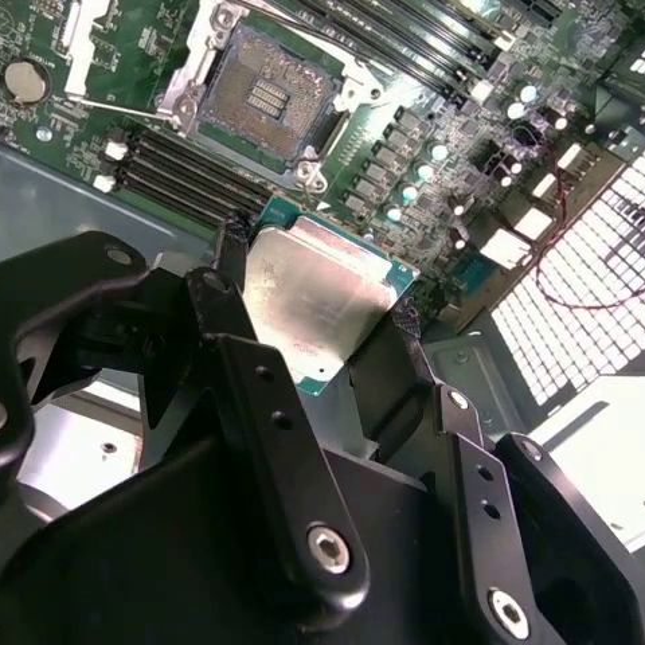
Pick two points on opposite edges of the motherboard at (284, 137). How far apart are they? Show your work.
True span ≈ 31.0 cm
Endpoints: (4, 137), (585, 137)
Span in the image = 585 - 4 = 581 px
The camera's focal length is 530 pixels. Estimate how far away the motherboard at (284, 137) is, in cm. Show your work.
Depth = focal length × true span / span in the image = 530 × 31.0 / 581 = 28.3 cm
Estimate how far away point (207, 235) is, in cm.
32.1
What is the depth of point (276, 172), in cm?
29.6
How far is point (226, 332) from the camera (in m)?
0.098
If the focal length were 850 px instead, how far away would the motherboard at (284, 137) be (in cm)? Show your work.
Depth = focal length × true span / span in the image = 850 × 31.0 / 581 = 45.4 cm
